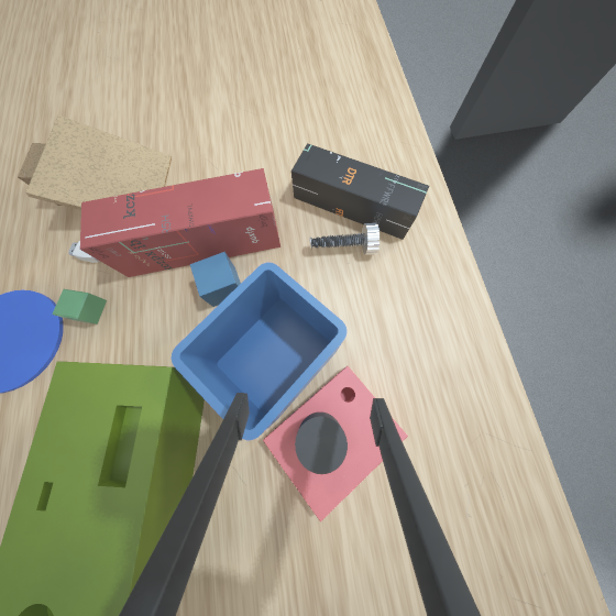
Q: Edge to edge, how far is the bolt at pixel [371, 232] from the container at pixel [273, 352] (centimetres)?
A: 4.9 cm
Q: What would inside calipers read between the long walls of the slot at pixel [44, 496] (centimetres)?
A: 0.6 cm
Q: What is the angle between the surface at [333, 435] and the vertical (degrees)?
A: 90 deg
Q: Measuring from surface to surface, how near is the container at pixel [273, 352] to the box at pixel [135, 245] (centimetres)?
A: 5.0 cm
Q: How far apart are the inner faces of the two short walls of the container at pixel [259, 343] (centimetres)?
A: 8.1 cm
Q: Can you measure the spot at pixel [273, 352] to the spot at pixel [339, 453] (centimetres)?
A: 9.7 cm
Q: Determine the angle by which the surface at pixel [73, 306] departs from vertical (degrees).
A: 89 deg
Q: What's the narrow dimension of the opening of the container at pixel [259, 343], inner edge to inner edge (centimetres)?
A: 6.5 cm
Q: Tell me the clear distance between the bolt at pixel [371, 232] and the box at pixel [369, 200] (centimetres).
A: 0.6 cm
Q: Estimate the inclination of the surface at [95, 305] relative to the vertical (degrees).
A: 0 deg
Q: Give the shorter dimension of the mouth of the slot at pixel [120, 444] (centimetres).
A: 1.7 cm
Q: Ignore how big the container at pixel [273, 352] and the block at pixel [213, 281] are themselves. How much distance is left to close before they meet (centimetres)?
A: 2.3 cm
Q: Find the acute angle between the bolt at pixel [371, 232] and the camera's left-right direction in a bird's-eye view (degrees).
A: 3 deg
